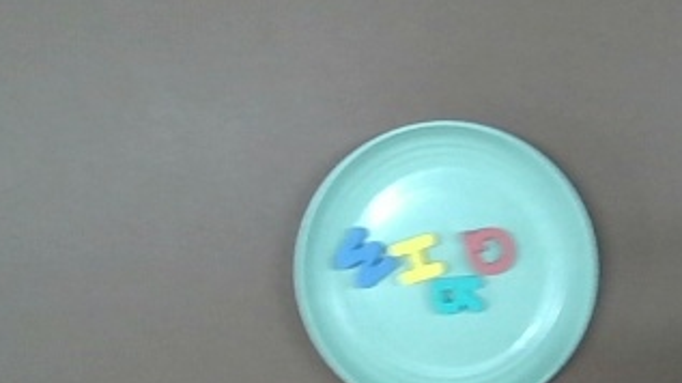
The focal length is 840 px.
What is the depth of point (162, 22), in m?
0.58
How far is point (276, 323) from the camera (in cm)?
59.1
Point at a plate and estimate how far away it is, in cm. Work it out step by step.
Pixel: (444, 257)
Edges: (295, 270), (597, 270)
Span in the image = 597 − 295 = 302 px
True span ≈ 20.1 cm
Depth = focal length × true span / span in the image = 840 × 20.1 / 302 = 55.9 cm
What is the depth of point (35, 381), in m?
0.60
